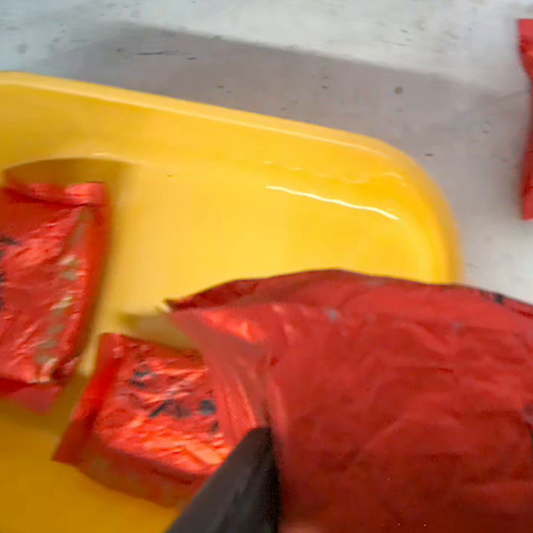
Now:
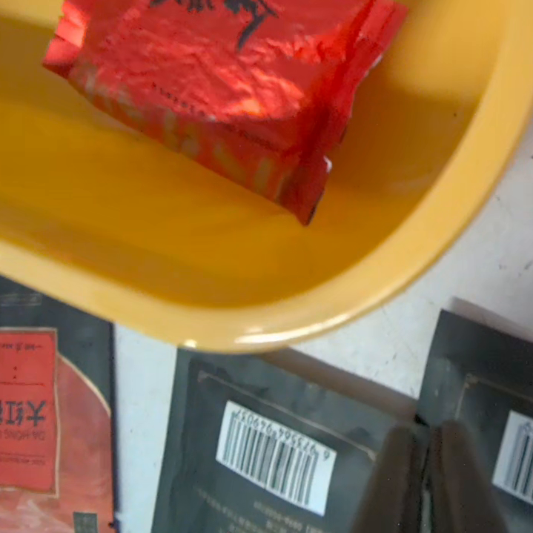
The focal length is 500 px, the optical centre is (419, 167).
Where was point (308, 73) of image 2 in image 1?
hidden
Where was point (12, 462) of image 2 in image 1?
out of view
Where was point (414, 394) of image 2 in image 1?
out of view
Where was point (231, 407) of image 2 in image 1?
out of view
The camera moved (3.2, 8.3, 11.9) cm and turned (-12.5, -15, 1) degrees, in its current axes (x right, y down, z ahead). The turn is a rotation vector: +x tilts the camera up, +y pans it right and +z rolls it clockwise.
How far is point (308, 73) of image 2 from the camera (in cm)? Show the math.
Same point in image 1: hidden, so can't triangulate
Depth by eye ≈ 11.4 cm
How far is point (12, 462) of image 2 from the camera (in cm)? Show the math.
Same point in image 1: out of view, so can't triangulate
Depth by eye ≈ 17.0 cm
